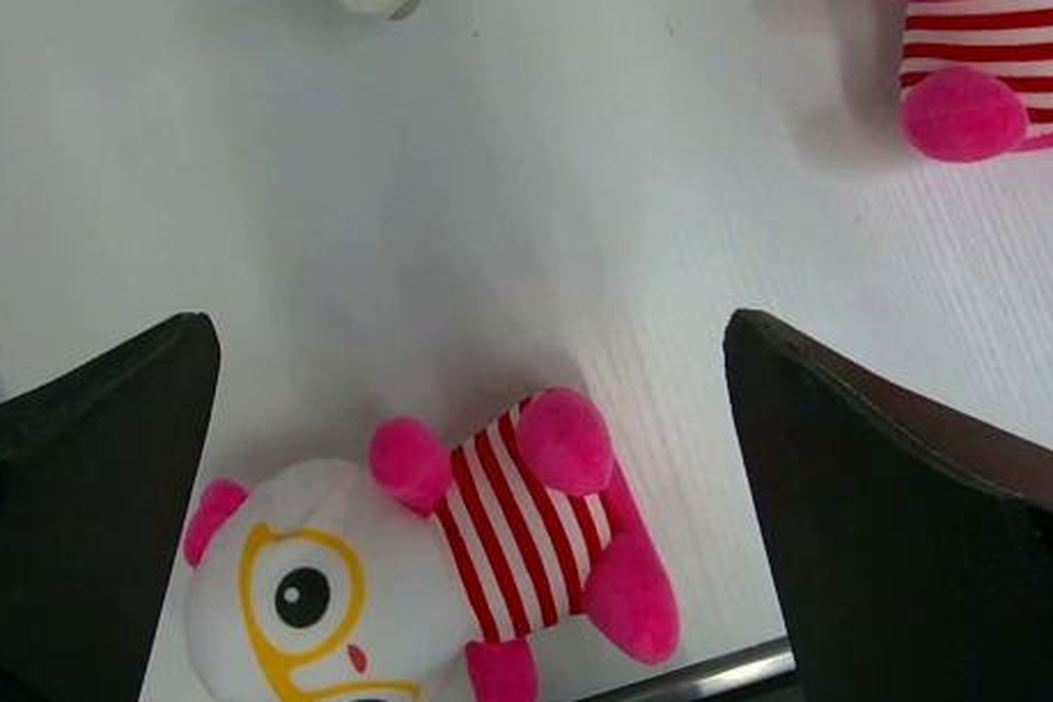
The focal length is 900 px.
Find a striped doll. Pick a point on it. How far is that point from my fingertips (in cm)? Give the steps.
Where the fingertips would meet: at (467, 337), depth: about 14.9 cm
Striped doll: at (345, 581), depth: about 32.7 cm
Forward = object depth - fingertip depth = 32.7 - 14.9 = 17.8 cm
Right of the fingertips: about -4.3 cm
Down from the fingertips: about 11.3 cm
Distance = sqrt(forward^2 + right^2 + down^2) = sqrt(17.8^2 + (-4.3)^2 + 11.3^2) = 21.5 cm
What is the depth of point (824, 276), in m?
0.39
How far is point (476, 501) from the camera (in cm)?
34.6
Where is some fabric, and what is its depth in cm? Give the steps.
Location: (524, 542)
Edge pixels: (487, 430), (565, 616)
Span in pixels = sqrt((565 - 487)^2 + (616 - 430)^2) = 202 px
Physical span: about 7.9 cm
Depth = focal length * physical span / span in pixels = 900 * 7.9 / 202 = 35.2 cm
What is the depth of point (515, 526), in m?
0.34
